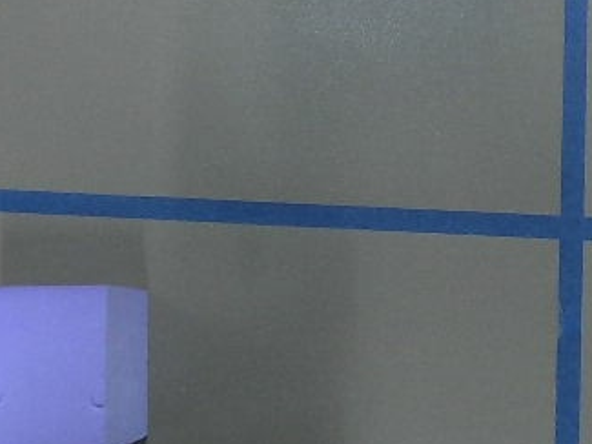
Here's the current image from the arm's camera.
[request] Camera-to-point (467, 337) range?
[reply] 35.4 cm.
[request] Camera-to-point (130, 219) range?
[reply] 36.8 cm.
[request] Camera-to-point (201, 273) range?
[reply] 36.3 cm.
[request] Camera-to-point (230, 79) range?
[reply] 37.2 cm.
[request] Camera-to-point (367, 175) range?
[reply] 36.4 cm.
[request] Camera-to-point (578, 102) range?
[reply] 36.2 cm.
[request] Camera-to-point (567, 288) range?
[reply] 35.4 cm.
